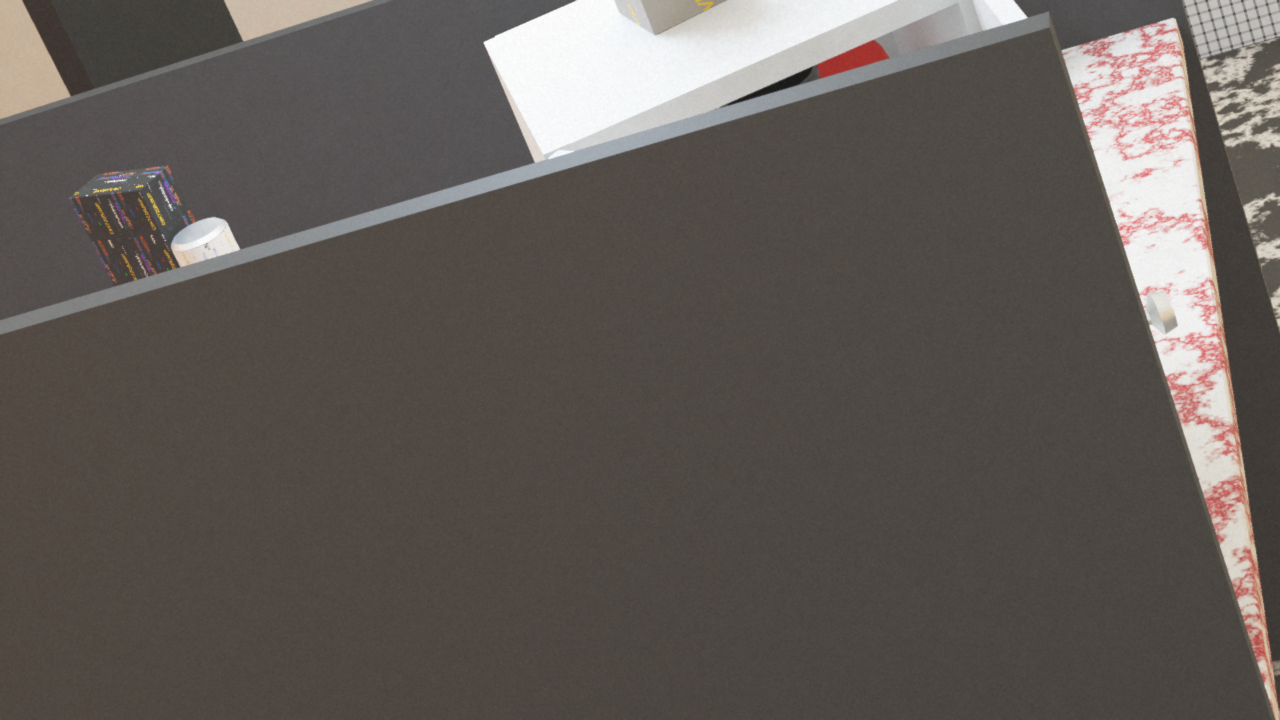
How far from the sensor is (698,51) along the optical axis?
167.4 cm

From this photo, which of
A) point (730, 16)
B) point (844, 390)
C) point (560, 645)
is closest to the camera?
point (844, 390)

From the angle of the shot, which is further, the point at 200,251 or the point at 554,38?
the point at 200,251

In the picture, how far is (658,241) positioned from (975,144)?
6.71 inches

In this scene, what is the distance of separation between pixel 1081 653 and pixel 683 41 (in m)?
0.49

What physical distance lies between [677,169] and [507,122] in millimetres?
1353

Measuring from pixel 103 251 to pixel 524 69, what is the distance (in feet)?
2.41

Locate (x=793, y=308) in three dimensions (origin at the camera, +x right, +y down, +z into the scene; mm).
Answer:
(80, -27, 1371)

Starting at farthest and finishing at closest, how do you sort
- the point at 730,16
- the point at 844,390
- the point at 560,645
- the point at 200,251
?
the point at 200,251
the point at 730,16
the point at 560,645
the point at 844,390

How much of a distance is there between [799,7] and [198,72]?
1.15 m

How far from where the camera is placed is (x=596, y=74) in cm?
170.6

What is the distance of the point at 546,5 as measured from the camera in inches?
102.60

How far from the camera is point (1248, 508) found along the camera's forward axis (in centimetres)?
183.0

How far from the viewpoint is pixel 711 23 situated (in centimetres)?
170.9

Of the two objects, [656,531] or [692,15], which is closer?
[656,531]

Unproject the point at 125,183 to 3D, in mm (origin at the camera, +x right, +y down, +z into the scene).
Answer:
(-453, -155, 2327)

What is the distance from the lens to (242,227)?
2.77m

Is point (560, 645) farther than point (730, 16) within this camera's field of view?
No

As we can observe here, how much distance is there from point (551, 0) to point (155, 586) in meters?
1.21

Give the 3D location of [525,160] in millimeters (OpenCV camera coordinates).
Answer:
(-117, -203, 2694)

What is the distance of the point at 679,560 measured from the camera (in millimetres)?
1458

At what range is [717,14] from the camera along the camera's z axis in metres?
1.72

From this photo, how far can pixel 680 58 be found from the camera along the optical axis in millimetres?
1675
